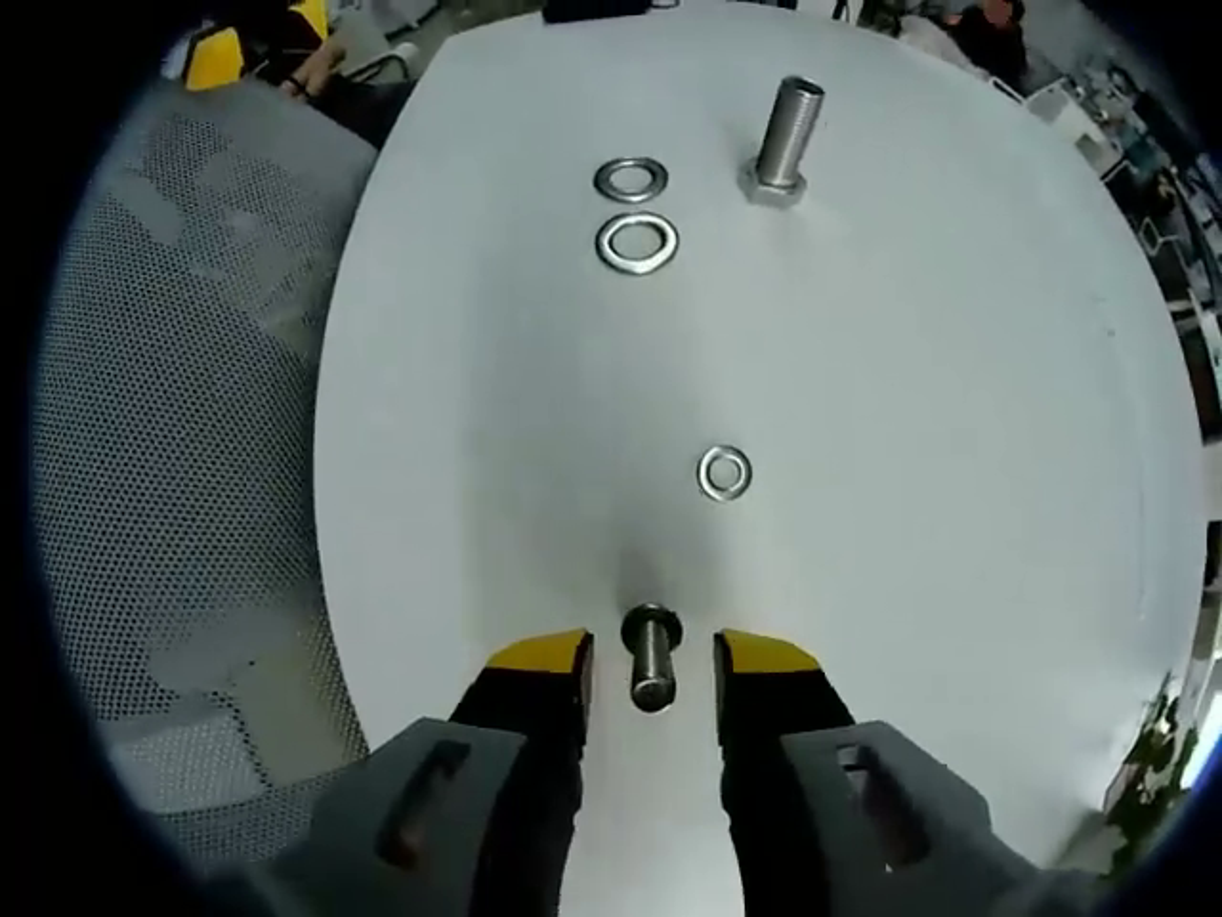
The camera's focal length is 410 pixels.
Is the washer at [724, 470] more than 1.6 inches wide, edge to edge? No
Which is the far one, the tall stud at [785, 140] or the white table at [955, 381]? white table
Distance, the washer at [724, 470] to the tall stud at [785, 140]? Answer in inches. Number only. 5.8
